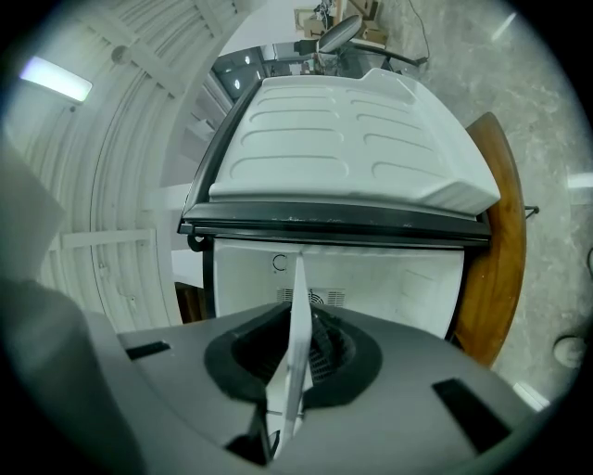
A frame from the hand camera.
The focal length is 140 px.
Taking depth into account, what's the distance between the point at (257, 225) and the point at (241, 143)? In metres, please. Just the number.
0.14
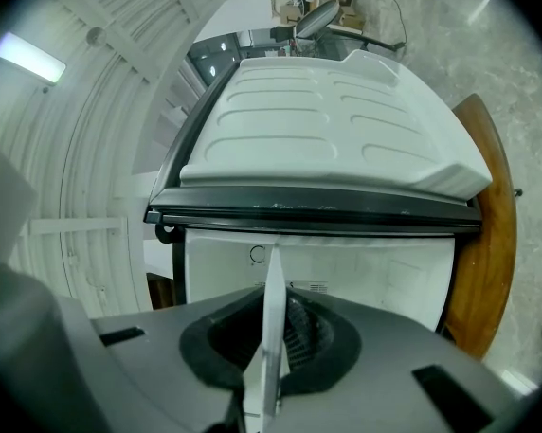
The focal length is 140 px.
Taking depth into account, what's the distance between the point at (171, 205) and the point at (201, 243)? In metres, please. Just the number.
0.08
